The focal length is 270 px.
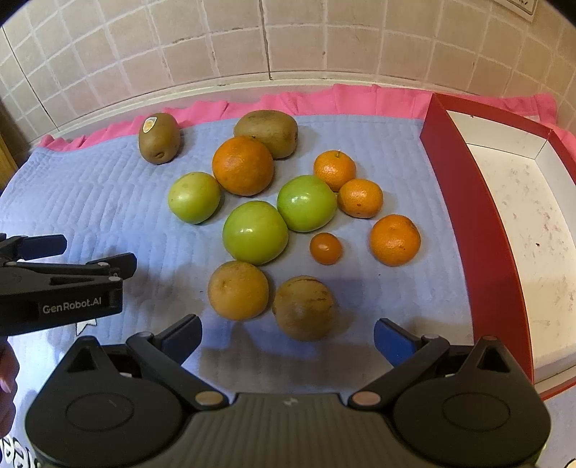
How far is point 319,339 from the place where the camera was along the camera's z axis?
188mm

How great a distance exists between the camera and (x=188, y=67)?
0.300m

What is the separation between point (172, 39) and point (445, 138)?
1.190 feet

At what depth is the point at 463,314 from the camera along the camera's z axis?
186mm

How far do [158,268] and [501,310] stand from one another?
0.917 feet

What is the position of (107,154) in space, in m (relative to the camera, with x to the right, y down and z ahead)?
(-0.253, -0.141, 0.291)

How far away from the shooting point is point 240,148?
218 millimetres

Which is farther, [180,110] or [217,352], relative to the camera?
[180,110]

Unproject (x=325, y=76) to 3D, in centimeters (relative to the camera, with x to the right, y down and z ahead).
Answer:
(5.0, -25.1, 31.6)

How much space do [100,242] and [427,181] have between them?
1.160 feet

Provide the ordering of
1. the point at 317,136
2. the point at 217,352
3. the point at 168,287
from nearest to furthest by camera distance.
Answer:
the point at 217,352, the point at 168,287, the point at 317,136

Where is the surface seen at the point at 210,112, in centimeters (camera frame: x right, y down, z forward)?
(-10.4, -18.9, 30.9)

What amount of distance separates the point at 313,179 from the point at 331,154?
0.151ft

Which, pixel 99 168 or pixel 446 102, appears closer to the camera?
pixel 446 102

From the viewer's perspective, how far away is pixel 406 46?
25.4cm

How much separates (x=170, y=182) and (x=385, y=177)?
8.95 inches

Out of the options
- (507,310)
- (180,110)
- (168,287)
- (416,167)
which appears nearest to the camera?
(507,310)

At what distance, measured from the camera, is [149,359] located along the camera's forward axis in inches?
2.68

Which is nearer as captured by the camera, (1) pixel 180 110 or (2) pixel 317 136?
(2) pixel 317 136

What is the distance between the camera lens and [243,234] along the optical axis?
194 millimetres

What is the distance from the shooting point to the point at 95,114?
342 millimetres

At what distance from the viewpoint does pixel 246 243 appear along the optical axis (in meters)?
0.195

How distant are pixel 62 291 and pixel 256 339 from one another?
137 millimetres
